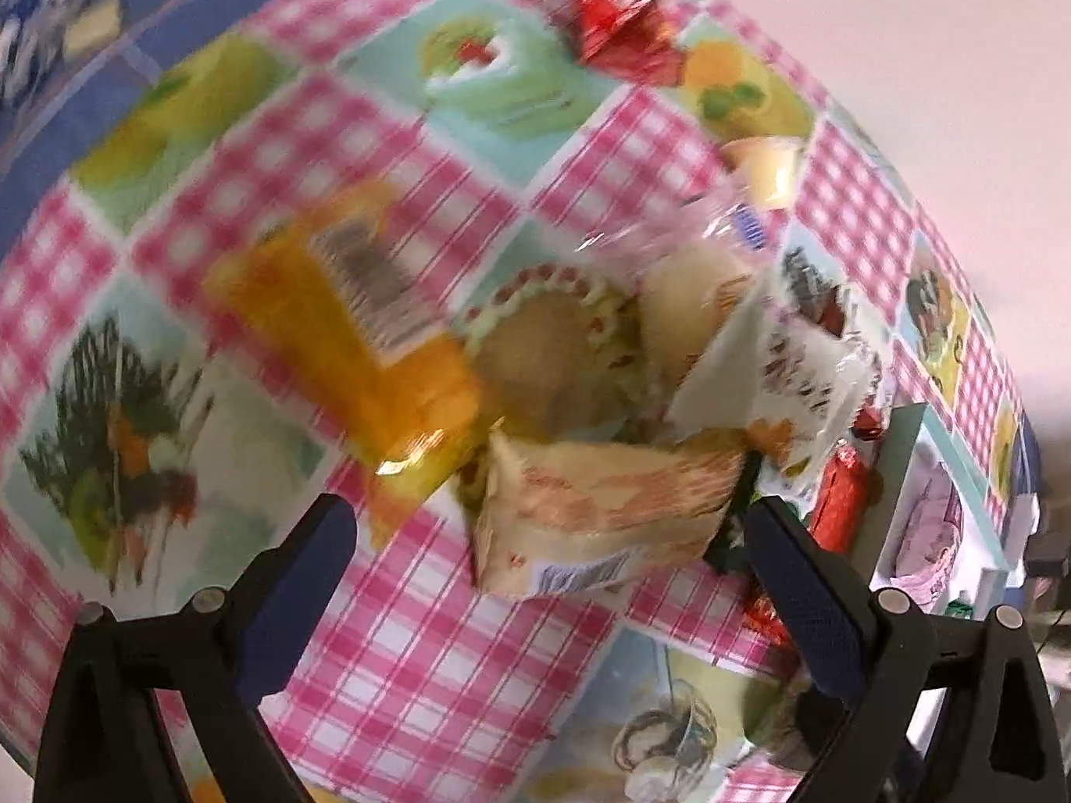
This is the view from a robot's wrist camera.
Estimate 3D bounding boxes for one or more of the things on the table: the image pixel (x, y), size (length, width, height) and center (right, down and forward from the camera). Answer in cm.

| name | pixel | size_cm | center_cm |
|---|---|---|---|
| beige snack package | [556, 518] | [8.6, 5.0, 4.6] | [2.3, 3.8, 15.9] |

